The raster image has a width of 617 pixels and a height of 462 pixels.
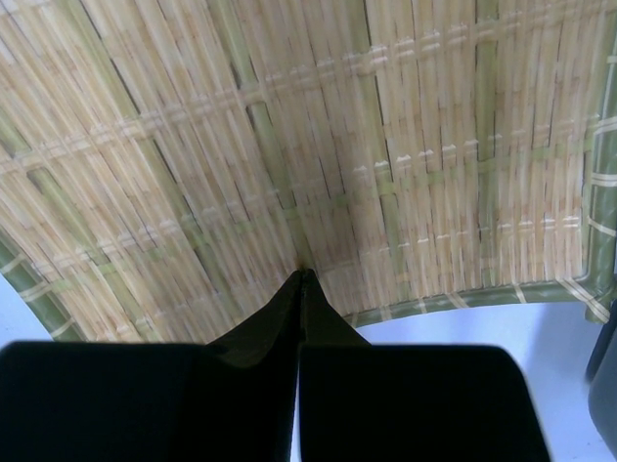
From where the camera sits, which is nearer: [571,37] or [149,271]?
[571,37]

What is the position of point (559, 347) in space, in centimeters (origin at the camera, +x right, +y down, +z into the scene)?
(12.7, 5.9, 18.9)

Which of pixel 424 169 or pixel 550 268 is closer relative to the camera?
pixel 424 169

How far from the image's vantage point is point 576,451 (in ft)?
0.809

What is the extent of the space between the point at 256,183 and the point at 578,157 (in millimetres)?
111

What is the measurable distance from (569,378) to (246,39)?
22.9 centimetres

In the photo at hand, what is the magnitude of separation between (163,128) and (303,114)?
42 millimetres

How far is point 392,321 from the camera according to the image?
17.0 cm

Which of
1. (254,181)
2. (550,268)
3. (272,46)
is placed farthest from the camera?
(550,268)

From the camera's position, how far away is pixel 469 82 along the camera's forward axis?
11.4 cm

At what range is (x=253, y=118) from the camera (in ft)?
0.381

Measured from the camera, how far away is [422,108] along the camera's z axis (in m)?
0.118

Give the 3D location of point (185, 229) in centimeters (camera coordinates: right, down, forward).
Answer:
(-4.3, -0.1, 13.4)

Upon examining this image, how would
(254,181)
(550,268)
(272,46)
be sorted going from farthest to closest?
(550,268), (254,181), (272,46)

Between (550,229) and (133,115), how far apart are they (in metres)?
0.152

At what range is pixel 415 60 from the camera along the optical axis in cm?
11.0

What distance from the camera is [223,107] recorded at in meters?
0.114

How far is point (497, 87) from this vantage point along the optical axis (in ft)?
0.379

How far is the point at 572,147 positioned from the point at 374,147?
0.069 metres

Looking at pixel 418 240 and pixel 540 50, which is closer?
pixel 540 50

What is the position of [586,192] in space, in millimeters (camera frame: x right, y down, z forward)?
(102, -14, 137)

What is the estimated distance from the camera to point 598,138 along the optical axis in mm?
126

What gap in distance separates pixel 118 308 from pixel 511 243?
155 millimetres
